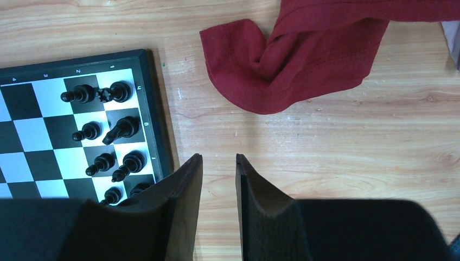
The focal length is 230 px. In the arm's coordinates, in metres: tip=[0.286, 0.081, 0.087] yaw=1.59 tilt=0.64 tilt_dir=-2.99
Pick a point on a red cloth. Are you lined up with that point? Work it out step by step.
Red cloth: at (321, 72)
Where the gripper would land, going straight down: (229, 133)
Error right in the image: about 0.076 m
Error up in the image: about 0.055 m
Image right, in the arm's axes = (cos(yaw), sin(yaw)) = (cos(1.59), sin(1.59)) = (-0.019, 1.000)
Image up, in the arm's axes = (-sin(yaw), cos(yaw)) = (-1.000, -0.019)
Move = error right * image right + error up * image up = 0.076 * (-0.019, 1.000) + 0.055 * (-1.000, -0.019) = (-0.056, 0.075) m
Goal = tip + move = (0.286, 0.081) + (-0.056, 0.075) = (0.230, 0.156) m
Length of the move = sqrt((-0.056)^2 + 0.075^2) = 0.094 m
Lined up (within 0.02 m)? 0.094 >= 0.02, so no
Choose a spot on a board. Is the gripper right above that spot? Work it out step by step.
Board: at (45, 160)
Where the gripper would land, going straight down: (229, 133)
Error right in the image: about -0.179 m
Error up in the image: about -0.028 m
Image right, in the arm's axes = (cos(yaw), sin(yaw)) = (cos(1.59), sin(1.59)) = (-0.019, 1.000)
Image up, in the arm's axes = (-sin(yaw), cos(yaw)) = (-1.000, -0.019)
Move = error right * image right + error up * image up = -0.179 * (-0.019, 1.000) + (-0.028) * (-1.000, -0.019) = (0.031, -0.178) m
Goal = tip + move = (0.286, 0.081) + (0.031, -0.178) = (0.317, -0.097) m
Length of the move = sqrt(0.031^2 + (-0.178)^2) = 0.181 m
Lined up (within 0.02 m)? 0.181 >= 0.02, so no
